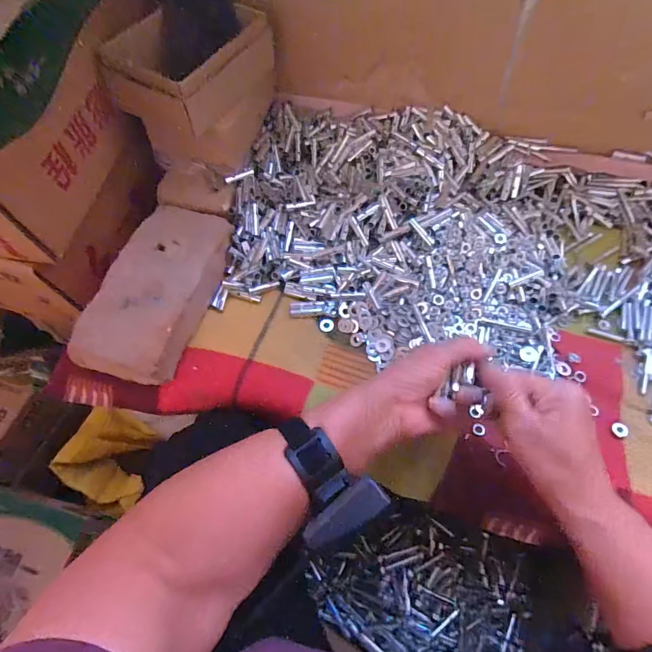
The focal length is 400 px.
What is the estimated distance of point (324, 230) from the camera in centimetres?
52.0

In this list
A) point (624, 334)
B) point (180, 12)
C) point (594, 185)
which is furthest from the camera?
point (594, 185)

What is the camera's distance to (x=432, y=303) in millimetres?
484

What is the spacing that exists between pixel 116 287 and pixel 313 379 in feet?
0.811

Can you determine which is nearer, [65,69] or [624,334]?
[65,69]

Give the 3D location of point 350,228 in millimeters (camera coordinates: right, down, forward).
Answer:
(33, -130, 529)

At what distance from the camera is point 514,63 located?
503 millimetres

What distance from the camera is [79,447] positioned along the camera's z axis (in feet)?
1.992

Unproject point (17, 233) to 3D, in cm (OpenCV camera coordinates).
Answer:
(-31.0, -9.3, 39.9)

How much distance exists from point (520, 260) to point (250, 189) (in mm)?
363

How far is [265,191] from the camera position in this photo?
555 millimetres

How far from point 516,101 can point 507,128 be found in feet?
0.115

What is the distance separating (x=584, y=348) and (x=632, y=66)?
1.138 ft

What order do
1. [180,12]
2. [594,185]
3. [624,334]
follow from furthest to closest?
[594,185] → [180,12] → [624,334]

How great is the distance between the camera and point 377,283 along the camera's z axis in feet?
1.650

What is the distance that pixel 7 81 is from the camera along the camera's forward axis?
1.148 feet

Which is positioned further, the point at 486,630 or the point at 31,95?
the point at 486,630

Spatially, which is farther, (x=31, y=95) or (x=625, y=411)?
(x=625, y=411)

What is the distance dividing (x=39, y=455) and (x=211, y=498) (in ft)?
1.527

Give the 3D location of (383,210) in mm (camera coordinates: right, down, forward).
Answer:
(76, -153, 528)

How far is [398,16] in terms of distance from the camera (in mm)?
495

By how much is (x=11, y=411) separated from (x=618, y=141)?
0.943 meters

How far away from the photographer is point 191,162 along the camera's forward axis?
542mm
